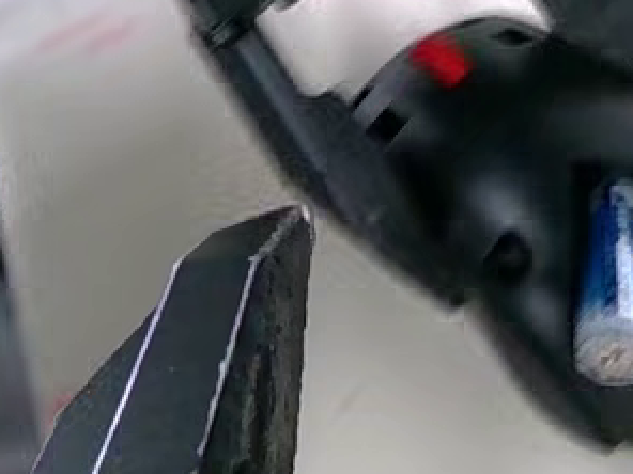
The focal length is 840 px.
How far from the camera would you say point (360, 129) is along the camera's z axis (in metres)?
0.160

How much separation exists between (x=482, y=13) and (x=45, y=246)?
0.129 metres

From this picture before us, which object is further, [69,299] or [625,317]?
[69,299]

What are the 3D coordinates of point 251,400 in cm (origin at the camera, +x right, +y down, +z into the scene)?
(-0.5, 1.3, 7.0)

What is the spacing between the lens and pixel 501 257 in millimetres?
157

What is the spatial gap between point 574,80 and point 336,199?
5.5 cm

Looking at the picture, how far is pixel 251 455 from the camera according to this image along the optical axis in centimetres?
6.9

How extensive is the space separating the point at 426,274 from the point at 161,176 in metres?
0.090

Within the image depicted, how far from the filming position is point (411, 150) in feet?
0.556

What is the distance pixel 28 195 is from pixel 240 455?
0.187 metres

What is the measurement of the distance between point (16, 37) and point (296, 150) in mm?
152

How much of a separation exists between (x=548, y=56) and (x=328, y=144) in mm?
53

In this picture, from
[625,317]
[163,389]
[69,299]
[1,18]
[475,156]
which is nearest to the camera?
[163,389]

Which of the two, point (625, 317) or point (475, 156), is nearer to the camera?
point (625, 317)

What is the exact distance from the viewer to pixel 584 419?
0.505 feet

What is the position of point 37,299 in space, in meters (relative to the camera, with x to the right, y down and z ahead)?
(-0.069, 0.016, 0.219)

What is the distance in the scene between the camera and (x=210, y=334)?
0.069 meters

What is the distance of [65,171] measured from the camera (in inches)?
9.32

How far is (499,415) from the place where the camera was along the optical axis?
0.170 meters

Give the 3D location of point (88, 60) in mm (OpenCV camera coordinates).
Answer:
(-68, -53, 255)

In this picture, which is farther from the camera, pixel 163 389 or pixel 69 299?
pixel 69 299

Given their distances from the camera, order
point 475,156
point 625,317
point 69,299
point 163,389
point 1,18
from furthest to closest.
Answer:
point 1,18 → point 69,299 → point 475,156 → point 625,317 → point 163,389

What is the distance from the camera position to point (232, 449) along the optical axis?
0.214 ft
